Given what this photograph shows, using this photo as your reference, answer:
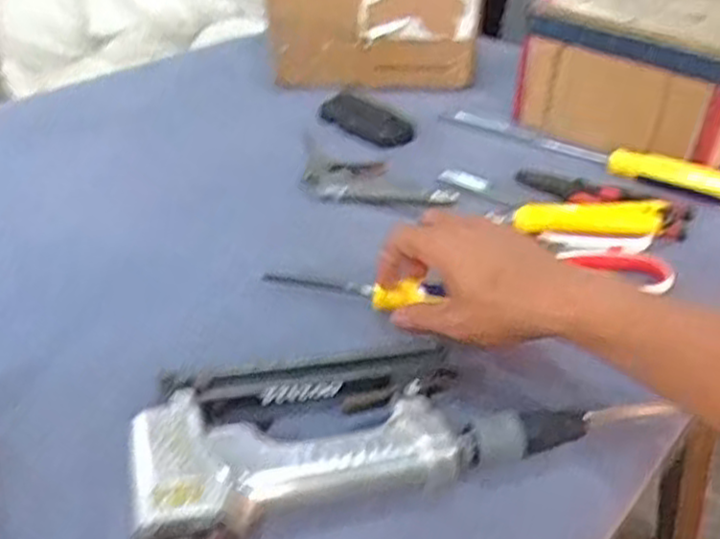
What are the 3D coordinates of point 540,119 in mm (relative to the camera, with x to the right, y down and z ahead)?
(197, -164, 831)

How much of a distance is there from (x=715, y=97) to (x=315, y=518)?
1.770ft

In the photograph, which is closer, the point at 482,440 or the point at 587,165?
the point at 482,440

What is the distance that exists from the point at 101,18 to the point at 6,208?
1138mm

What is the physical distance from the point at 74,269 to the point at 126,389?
0.14 meters

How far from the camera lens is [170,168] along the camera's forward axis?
0.70 m

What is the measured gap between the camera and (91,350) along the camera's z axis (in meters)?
0.53

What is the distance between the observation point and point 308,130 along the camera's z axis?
2.545 ft

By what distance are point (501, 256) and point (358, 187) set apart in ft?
0.82

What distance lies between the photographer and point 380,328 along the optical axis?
531 mm

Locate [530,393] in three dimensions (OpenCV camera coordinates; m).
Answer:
(0.110, 0.080, 0.497)

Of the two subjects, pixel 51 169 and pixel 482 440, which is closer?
pixel 482 440

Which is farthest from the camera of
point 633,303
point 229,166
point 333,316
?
point 229,166

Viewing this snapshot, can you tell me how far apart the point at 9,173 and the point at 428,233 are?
15.44 inches

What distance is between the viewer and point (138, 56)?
159.3cm

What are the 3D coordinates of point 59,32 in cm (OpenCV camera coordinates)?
(-65.9, -52.1, 167.4)

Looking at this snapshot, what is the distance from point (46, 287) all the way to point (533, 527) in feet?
1.25

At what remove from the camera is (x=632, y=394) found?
1.598 ft

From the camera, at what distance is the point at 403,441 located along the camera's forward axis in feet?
1.35

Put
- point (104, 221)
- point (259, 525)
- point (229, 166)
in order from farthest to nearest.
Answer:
point (229, 166) > point (104, 221) > point (259, 525)

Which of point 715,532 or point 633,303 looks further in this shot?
point 715,532

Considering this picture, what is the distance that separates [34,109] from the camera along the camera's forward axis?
743mm

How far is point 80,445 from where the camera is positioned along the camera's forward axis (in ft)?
1.49
